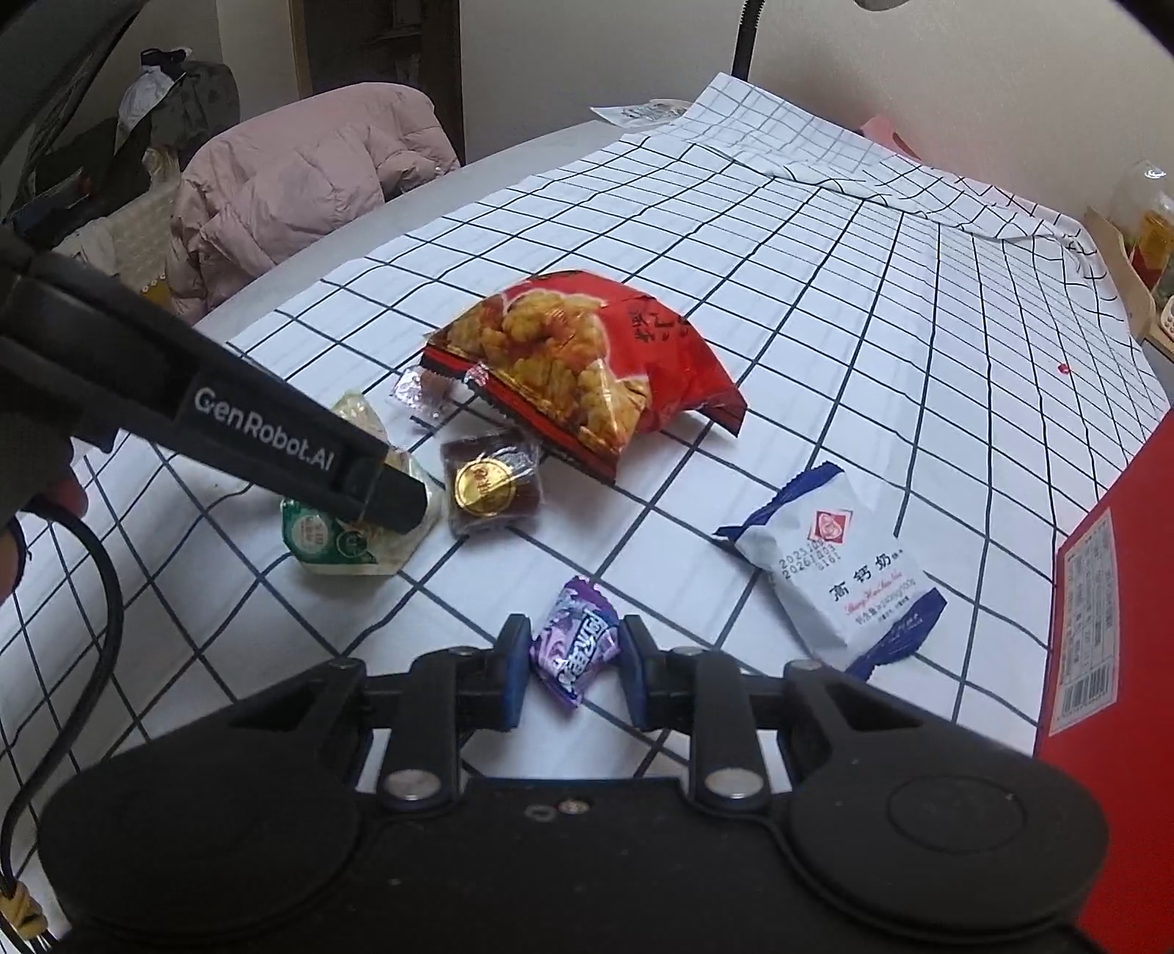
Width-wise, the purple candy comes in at 2.1cm.
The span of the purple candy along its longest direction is 2.9cm.
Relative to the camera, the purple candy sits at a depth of 14.0cm.
